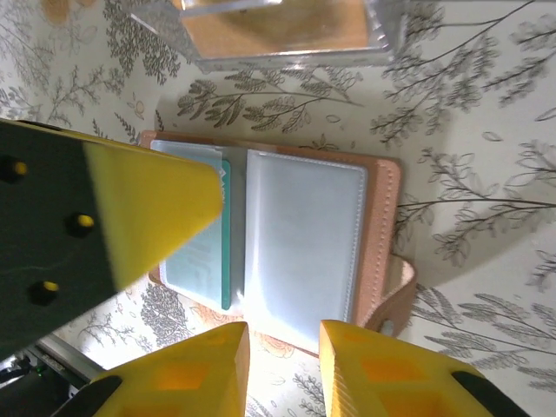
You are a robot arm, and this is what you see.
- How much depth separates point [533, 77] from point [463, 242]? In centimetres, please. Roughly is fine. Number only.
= 2
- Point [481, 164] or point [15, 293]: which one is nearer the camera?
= point [15, 293]
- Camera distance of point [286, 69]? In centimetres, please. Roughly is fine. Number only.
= 16
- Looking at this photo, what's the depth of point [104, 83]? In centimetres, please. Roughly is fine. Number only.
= 23
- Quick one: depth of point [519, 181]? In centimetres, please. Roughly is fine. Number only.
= 12
